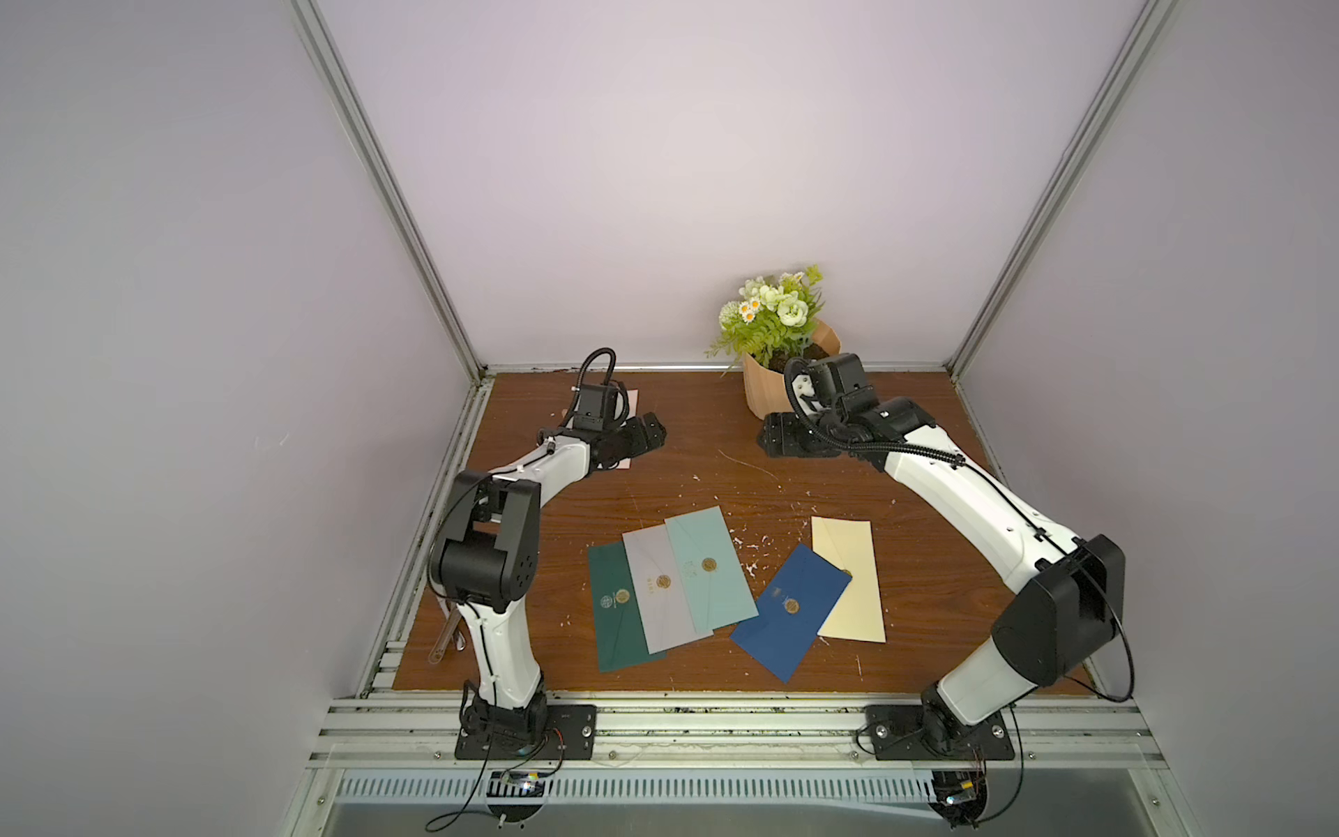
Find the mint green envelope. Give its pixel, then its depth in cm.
(715, 569), 91.1 cm
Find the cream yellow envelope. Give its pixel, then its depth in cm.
(860, 614), 85.8 cm
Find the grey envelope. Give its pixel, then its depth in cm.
(670, 613), 86.3 cm
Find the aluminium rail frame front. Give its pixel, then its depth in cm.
(735, 725), 76.2 cm
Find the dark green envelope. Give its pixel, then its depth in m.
(622, 642), 0.837 m
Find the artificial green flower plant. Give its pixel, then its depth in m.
(780, 337), 0.891 m
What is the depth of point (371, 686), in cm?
82.2
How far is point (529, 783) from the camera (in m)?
0.733
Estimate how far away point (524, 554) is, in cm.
53.6
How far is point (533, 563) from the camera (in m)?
0.563
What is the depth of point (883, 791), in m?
0.708
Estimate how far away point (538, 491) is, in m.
0.546
